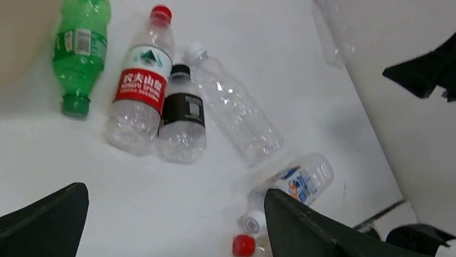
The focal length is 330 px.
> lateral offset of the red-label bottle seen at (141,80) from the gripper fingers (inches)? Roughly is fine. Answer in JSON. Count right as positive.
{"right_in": -2}
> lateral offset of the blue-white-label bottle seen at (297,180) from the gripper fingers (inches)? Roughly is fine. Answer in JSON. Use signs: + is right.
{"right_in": 7}
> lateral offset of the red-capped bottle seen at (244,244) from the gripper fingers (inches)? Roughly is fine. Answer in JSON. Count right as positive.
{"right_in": 3}
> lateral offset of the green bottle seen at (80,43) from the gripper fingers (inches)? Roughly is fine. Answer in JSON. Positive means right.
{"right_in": -5}
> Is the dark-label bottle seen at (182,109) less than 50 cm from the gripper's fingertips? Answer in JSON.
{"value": true}
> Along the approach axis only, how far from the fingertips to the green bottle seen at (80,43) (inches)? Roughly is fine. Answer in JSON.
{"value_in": 10}
